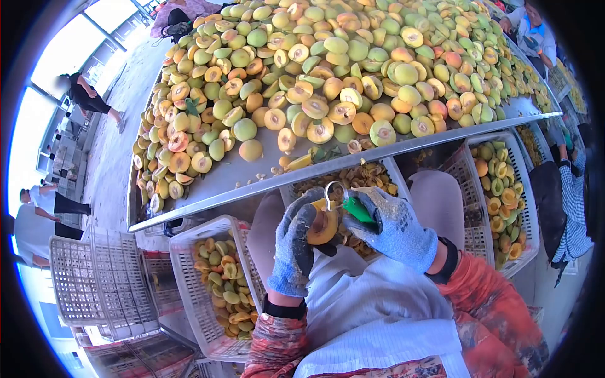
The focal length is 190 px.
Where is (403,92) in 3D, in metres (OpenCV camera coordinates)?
(0.239, -0.246, 0.378)

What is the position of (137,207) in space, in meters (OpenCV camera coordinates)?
(-0.699, 0.057, 0.583)

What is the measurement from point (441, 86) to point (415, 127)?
0.180 meters

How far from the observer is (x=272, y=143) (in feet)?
1.608

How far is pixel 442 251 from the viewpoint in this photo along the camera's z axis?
0.202m

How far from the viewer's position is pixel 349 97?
40.5 cm

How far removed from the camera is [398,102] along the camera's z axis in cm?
40.0

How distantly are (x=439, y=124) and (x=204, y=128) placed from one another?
0.671 meters

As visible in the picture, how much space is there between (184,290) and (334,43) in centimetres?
98.7

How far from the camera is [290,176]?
0.396 metres

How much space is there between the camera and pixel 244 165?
19.54 inches

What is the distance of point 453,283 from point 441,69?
56.9 centimetres

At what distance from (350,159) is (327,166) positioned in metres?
0.049

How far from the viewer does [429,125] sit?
379 millimetres

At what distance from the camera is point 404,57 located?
378 mm

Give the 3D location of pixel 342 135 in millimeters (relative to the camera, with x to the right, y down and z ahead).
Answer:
(88, -136, 431)

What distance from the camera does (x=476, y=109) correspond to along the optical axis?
0.333 meters
